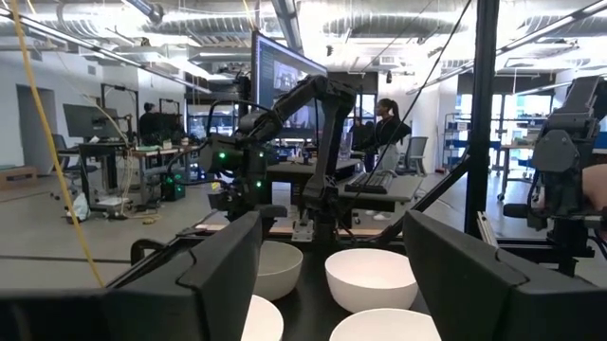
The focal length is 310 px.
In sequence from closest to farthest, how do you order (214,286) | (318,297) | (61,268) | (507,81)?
(214,286), (318,297), (61,268), (507,81)

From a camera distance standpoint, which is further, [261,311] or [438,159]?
[438,159]

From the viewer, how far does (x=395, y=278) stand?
21.31 inches

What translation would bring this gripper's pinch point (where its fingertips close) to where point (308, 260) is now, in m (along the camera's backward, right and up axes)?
(-0.570, -0.004, -0.175)

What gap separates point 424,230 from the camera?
9.0 cm

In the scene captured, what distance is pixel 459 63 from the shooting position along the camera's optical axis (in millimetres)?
5036

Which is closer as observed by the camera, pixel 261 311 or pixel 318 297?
pixel 261 311

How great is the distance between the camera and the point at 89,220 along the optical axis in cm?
411.0

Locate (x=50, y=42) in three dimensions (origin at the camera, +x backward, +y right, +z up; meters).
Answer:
(-4.793, -4.030, 2.078)

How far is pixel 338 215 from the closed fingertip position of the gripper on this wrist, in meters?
0.661

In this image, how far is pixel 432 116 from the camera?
17.163ft

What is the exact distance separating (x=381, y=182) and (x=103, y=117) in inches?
168.46

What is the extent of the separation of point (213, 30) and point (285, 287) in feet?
14.953

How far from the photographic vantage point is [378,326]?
0.386m

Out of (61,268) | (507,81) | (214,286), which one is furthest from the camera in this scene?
(507,81)

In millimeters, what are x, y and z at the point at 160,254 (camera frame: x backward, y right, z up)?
(-680, -323, -180)

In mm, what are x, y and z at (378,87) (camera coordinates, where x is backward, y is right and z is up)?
(-5394, 1284, 1514)

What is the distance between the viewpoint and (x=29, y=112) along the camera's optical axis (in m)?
5.246

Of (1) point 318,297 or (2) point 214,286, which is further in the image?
(1) point 318,297

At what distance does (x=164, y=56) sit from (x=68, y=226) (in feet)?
9.987

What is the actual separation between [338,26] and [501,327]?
4654mm

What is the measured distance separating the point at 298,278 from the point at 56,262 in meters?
3.225

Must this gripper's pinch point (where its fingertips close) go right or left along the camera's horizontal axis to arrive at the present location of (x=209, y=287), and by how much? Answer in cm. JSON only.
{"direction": "left", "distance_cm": 3.0}

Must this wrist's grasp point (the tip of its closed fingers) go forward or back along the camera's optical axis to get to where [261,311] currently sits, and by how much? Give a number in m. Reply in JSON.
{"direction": "forward", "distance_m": 0.307}

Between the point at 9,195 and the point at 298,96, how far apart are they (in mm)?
6410

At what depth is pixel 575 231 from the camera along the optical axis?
731mm

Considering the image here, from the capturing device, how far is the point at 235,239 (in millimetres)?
81
